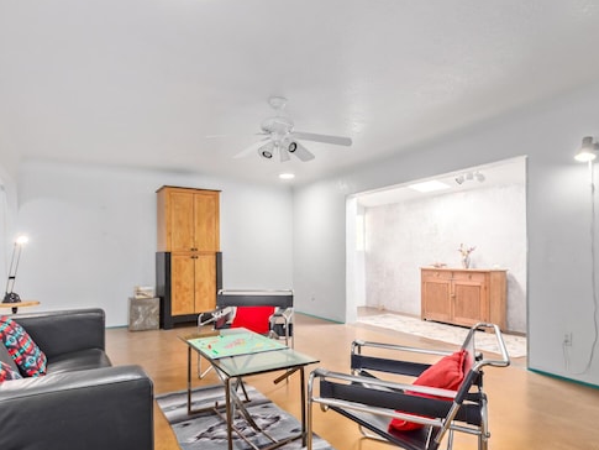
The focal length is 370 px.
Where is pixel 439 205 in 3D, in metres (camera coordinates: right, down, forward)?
(2.58, -0.35, 7.08)

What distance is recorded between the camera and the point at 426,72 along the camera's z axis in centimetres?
293

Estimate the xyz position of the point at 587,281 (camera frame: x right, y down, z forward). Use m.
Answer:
(2.48, 0.49, 3.36)

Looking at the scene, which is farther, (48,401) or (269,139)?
(269,139)

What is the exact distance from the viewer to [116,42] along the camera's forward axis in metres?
2.37

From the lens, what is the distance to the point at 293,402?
286 cm

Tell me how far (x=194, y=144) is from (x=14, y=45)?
7.74ft

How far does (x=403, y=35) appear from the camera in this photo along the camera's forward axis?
2415 mm

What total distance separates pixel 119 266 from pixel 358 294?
4.90 m

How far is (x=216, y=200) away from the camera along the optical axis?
20.0ft

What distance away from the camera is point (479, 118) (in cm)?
397

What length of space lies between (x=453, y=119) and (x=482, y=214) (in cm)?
304

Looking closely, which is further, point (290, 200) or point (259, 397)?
point (290, 200)

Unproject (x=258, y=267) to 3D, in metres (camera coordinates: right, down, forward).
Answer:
(-0.81, 0.83, 7.10)

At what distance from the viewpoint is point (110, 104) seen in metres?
3.33

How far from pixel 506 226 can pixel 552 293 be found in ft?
9.15

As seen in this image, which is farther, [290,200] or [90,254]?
[290,200]

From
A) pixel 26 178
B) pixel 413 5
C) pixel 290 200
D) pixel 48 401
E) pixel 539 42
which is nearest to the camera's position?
pixel 48 401

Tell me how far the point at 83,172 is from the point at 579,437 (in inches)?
252

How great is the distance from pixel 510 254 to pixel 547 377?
286cm

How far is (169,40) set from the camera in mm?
2366

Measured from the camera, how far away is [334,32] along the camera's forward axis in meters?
2.36

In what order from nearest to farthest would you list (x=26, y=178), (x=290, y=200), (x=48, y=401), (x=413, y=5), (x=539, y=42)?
(x=48, y=401) → (x=413, y=5) → (x=539, y=42) → (x=26, y=178) → (x=290, y=200)
